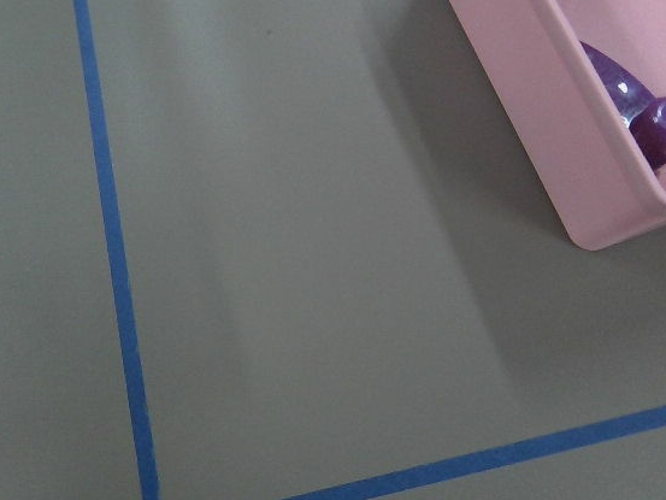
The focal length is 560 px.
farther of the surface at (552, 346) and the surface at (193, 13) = The surface at (193, 13).
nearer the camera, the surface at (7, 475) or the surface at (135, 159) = The surface at (7, 475).
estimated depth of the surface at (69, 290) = 327 millimetres.
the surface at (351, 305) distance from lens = 319 millimetres.
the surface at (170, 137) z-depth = 350 millimetres.
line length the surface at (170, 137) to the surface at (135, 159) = 25 millimetres.
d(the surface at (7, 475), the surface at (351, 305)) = 211 millimetres.
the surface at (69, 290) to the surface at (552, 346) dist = 278 millimetres.
